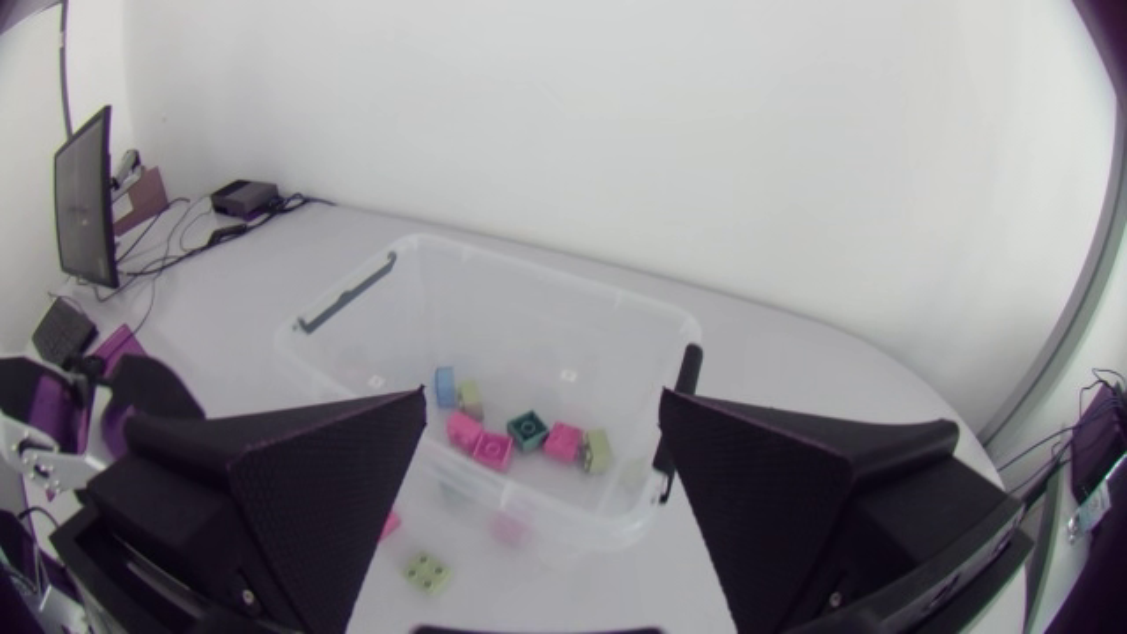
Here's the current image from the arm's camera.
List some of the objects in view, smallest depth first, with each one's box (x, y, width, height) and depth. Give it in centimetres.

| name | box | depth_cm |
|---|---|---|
| clear plastic storage bin | [276, 234, 425, 317] | 34.7 |
| light green toy block | [581, 430, 32, 44] | 35.0 |
| pink toy block | [474, 431, 40, 41] | 36.0 |
| pink toy block | [447, 412, 37, 41] | 36.4 |
| pink toy block | [542, 421, 41, 42] | 37.3 |
| light green toy block | [458, 380, 26, 41] | 40.1 |
| blue toy block | [435, 366, 23, 43] | 42.0 |
| small black box | [211, 180, 67, 40] | 76.4 |

